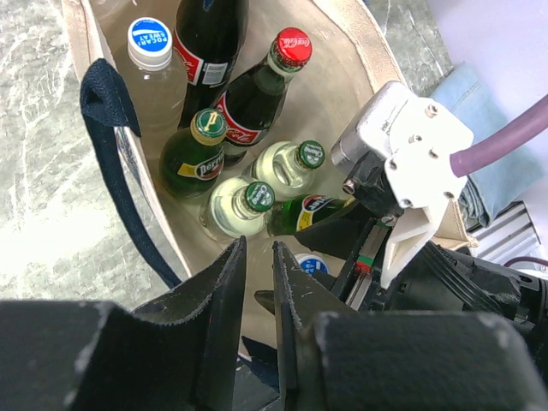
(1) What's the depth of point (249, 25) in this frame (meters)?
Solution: about 0.313 m
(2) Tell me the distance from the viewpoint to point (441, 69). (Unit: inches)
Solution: about 25.0 in
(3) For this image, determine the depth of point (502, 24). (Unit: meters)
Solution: about 0.580 m
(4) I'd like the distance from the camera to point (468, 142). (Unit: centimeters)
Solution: about 13.4 cm
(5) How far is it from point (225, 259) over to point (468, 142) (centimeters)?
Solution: about 10.7 cm
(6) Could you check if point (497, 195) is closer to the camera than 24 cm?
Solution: no
